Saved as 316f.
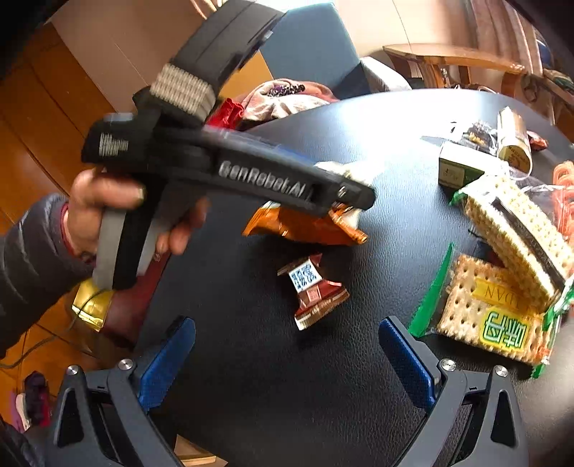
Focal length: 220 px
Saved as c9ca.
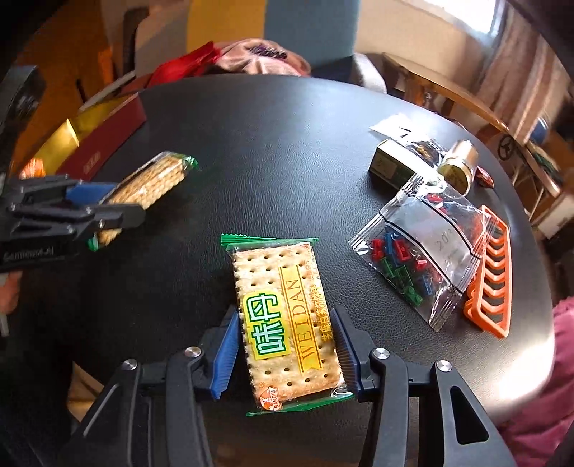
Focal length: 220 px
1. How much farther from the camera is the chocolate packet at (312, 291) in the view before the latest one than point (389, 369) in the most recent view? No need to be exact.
8 centimeters
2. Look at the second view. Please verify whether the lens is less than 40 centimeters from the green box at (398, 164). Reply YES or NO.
YES
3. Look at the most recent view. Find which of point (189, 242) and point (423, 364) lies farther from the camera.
Point (189, 242)
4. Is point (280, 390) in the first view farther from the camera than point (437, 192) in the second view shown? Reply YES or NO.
NO
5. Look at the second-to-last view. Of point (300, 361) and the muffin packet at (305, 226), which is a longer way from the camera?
The muffin packet at (305, 226)
